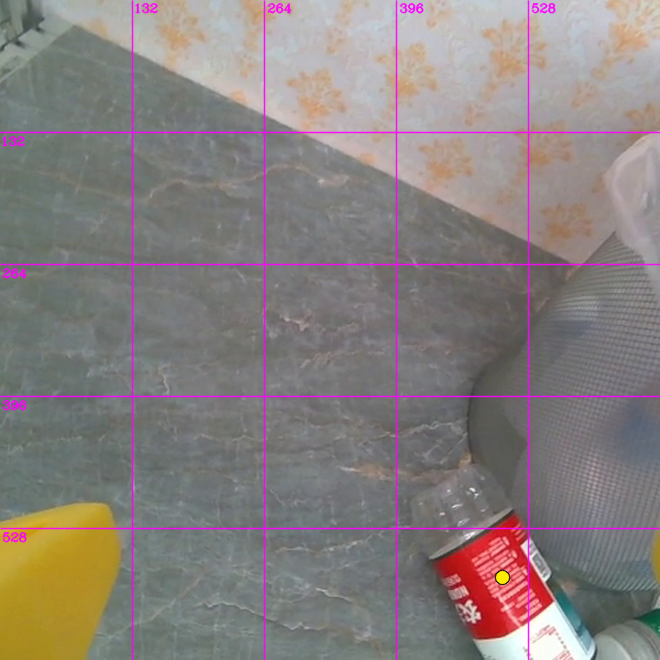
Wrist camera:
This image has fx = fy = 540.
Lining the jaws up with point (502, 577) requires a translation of 69 mm to the right and 194 mm down.
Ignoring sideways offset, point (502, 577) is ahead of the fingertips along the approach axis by 152 mm.
